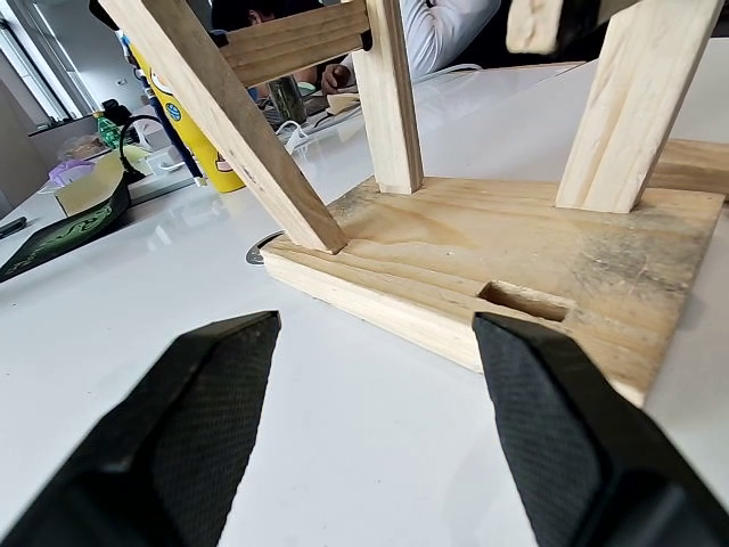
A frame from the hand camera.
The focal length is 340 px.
Compute the depth of the point at (478,226) in camera coordinates. Round it. 20 centimeters
What is the depth value of the point at (525,359)? Round it. 7 centimeters
Let me know the depth of the point at (509,98). Round it. 48 centimeters
Could you check which is nearer to the camera, the point at (665,276) or the point at (525,348)? the point at (525,348)
How far apart are the point at (525,359) and the point at (478,226) in real space, point to point? Round it. 14 centimeters
